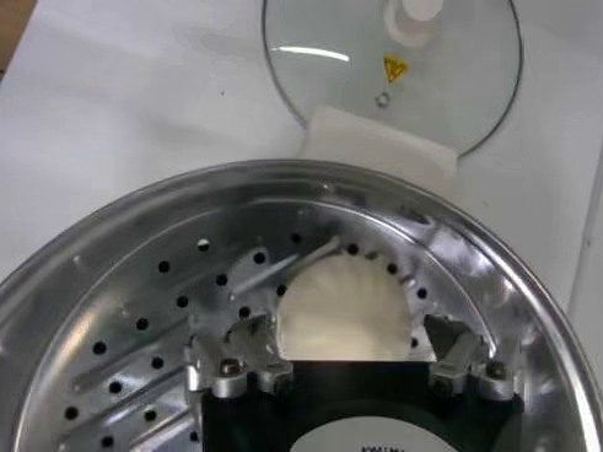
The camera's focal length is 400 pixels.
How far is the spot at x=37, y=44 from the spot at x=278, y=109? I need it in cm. ~22.8cm.
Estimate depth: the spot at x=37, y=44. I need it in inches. ~15.3in.
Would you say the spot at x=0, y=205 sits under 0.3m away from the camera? Nope.
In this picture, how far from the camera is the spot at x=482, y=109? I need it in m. ~0.425m.
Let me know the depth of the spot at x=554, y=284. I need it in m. ~0.419m.
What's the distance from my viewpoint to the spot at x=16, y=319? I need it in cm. ~17.6cm.
